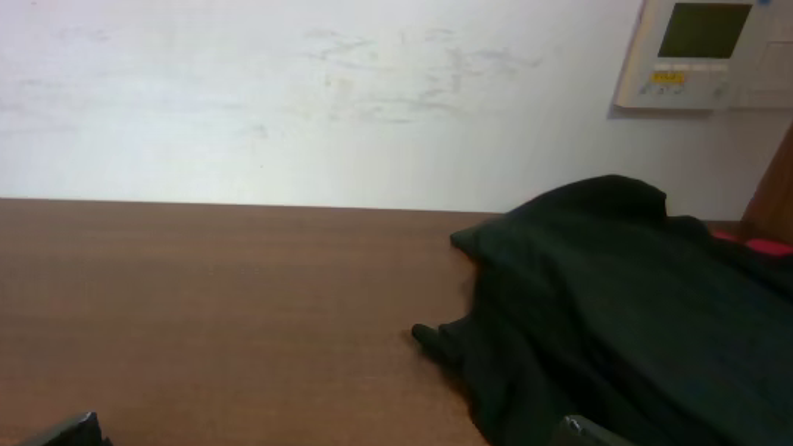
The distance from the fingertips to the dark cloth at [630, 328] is 367 mm.
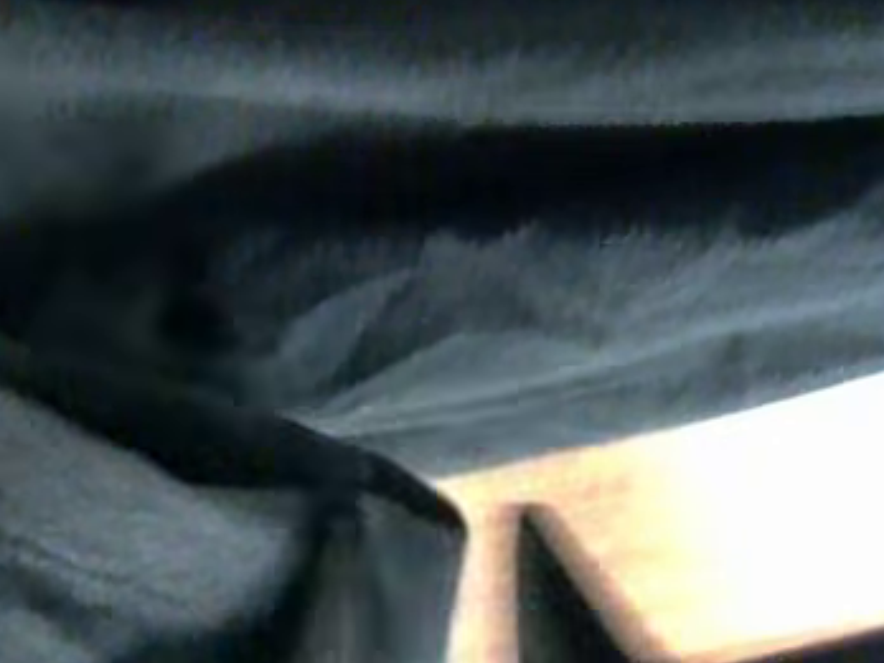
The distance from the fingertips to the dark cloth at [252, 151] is 64 mm.
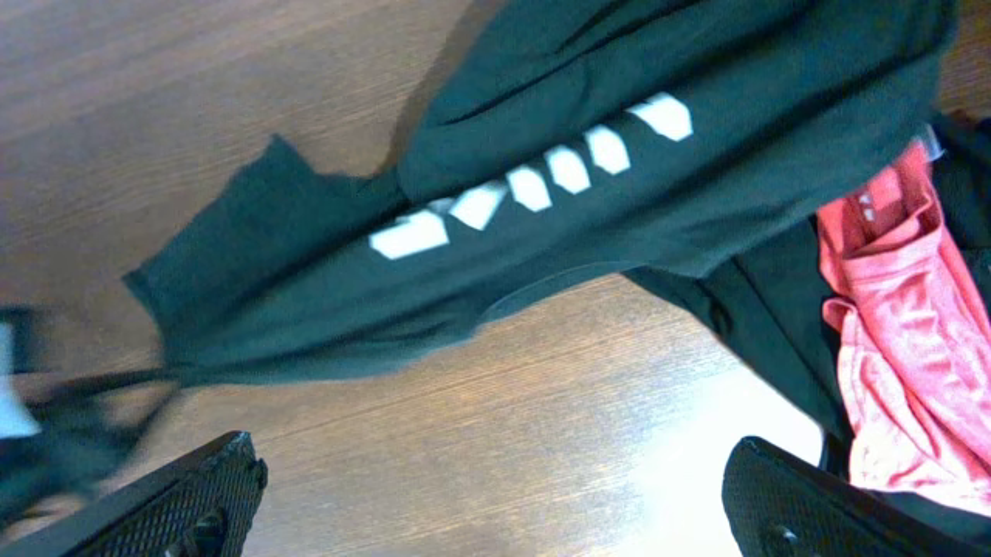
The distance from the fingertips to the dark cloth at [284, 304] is 343 mm.
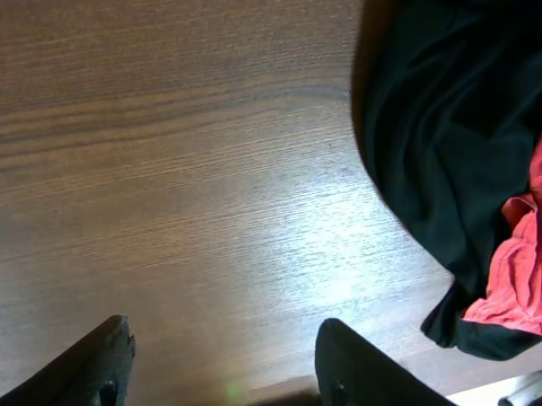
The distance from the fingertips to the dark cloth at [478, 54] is 253 mm.
